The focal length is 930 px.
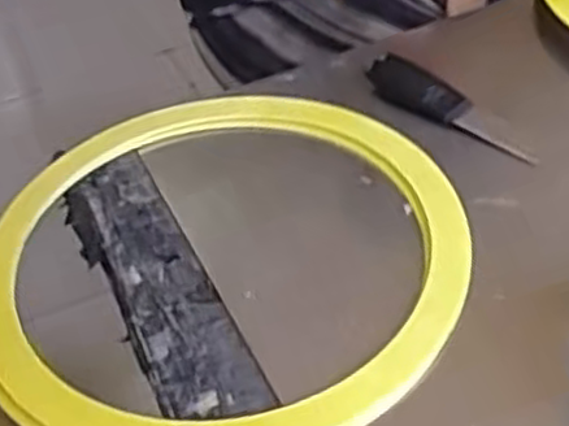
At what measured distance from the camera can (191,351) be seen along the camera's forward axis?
39.9cm

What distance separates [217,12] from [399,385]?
23.63 inches

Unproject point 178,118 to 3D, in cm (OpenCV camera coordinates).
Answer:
(-5.8, -5.2, 50.6)

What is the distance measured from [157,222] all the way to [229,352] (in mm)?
90

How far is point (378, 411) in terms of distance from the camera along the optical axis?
368 millimetres

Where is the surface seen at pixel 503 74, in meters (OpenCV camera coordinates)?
(0.131, -0.083, 0.551)

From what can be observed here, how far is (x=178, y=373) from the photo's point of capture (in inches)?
15.40

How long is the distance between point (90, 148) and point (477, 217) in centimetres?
20.4

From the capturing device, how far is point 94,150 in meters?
0.491

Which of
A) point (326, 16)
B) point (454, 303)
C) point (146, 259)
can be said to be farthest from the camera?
point (326, 16)

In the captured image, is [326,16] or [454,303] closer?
[454,303]

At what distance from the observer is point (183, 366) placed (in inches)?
15.50

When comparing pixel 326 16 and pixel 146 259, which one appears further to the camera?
pixel 326 16

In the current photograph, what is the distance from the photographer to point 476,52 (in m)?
0.564

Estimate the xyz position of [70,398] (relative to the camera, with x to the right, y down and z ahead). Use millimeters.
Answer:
(-86, 74, 382)

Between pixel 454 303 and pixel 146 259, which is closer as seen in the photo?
pixel 454 303

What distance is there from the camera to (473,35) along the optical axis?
1.862 feet

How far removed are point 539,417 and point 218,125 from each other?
0.236 m

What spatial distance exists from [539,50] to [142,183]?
0.249m

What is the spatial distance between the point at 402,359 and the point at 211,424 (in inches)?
3.14

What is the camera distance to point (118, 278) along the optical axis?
43.2 cm

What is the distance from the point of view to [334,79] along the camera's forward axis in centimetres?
53.6

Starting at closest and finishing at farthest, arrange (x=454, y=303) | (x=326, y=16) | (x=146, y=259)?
(x=454, y=303) < (x=146, y=259) < (x=326, y=16)
